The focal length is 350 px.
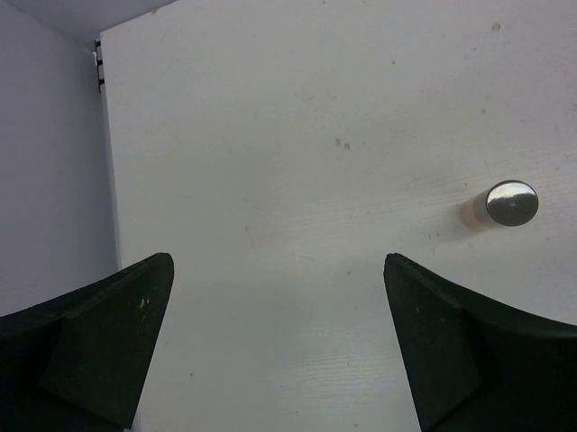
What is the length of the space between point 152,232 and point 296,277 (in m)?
0.193

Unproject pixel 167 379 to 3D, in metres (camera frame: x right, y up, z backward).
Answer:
(-0.149, -0.192, -0.421)

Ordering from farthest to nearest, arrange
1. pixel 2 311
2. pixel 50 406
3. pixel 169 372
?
pixel 169 372, pixel 2 311, pixel 50 406

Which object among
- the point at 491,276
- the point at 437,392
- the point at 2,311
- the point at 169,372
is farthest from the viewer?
the point at 169,372

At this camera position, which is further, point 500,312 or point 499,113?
point 499,113

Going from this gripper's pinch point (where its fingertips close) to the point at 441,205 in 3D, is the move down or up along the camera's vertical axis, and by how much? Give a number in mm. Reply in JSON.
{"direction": "up", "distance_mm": 31}

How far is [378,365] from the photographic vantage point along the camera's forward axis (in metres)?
0.349

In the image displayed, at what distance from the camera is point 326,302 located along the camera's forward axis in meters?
0.368

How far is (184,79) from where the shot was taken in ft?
1.432

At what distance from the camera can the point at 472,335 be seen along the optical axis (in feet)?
0.256

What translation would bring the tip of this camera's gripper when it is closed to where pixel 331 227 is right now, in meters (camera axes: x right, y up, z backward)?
(0.048, 0.009, -0.221)

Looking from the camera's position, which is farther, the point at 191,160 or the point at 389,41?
the point at 191,160

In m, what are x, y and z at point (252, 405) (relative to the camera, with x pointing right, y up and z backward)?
(-0.042, -0.204, -0.386)

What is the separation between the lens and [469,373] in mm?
80

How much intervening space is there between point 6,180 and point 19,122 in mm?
72

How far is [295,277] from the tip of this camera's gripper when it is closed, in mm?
234

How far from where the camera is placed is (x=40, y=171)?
408 millimetres

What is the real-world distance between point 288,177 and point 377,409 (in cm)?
25.4

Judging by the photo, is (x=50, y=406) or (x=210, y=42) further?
(x=210, y=42)

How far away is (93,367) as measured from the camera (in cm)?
9.0

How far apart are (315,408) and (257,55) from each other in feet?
1.300

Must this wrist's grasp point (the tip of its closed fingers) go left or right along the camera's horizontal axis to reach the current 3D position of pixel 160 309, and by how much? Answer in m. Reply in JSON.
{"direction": "left", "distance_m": 0.045}

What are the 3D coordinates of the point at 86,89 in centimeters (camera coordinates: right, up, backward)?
(-28.8, 18.5, -49.0)

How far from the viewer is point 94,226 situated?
1.525 feet

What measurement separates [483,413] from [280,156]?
0.340 meters

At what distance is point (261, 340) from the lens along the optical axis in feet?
1.270

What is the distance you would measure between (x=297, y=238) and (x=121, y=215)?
0.241 m
